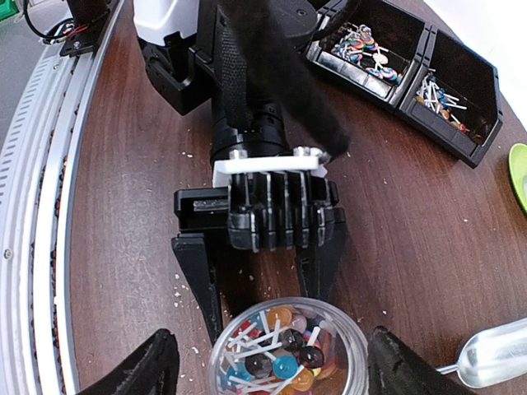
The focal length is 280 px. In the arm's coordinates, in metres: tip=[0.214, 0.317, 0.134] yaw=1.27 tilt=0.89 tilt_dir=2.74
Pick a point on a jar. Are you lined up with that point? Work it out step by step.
Jar: at (290, 346)
Where the gripper would land if lowered straight down: (260, 339)
Gap right in the picture ≈ 0.016 m
Gap up in the picture ≈ -0.004 m
Picture right, in the arm's axes = (cos(yaw), sin(yaw)) = (cos(1.27), sin(1.27)) = (0.296, 0.955)
Picture up, in the arm's axes = (-sin(yaw), cos(yaw)) = (-0.955, 0.296)
Move = gap right * picture right + gap up * picture up = 0.016 * (0.296, 0.955) + (-0.004) * (-0.955, 0.296) = (0.009, 0.014) m
Target = tip + move = (0.214, 0.317) + (0.009, 0.014) = (0.223, 0.331) m
Length of the move = sqrt(0.009^2 + 0.014^2) = 0.017 m
Lined up (within 0.02 m)? 0.017 < 0.02, so yes
